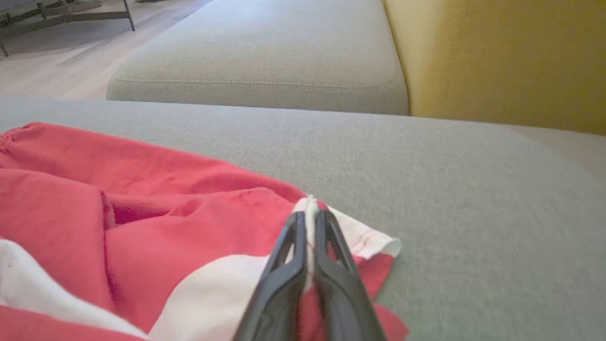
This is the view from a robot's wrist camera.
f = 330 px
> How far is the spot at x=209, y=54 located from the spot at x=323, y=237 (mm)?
I get 591 millimeters.
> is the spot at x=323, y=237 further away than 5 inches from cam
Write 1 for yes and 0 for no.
0
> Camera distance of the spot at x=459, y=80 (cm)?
46.8 centimeters.
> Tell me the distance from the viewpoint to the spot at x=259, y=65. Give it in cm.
Its depth is about 57.6 centimeters.
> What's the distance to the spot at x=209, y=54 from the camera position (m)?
Estimated at 0.605 meters.
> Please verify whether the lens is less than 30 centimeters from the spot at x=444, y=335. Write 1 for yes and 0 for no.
1
